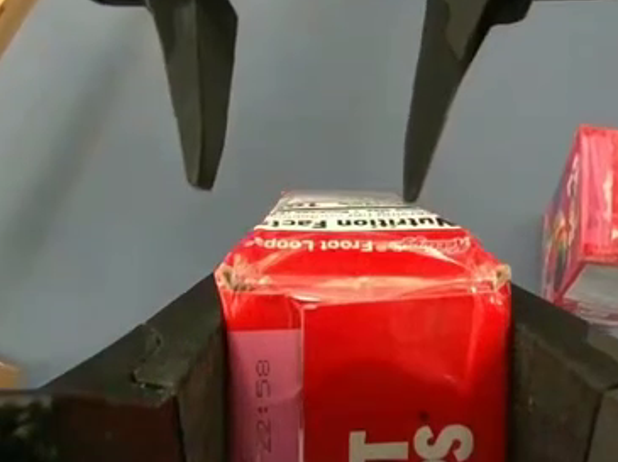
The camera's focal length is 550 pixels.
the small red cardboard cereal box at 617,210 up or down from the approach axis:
down
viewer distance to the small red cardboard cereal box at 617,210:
0.238 metres
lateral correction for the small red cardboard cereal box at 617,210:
0.128 metres to the right
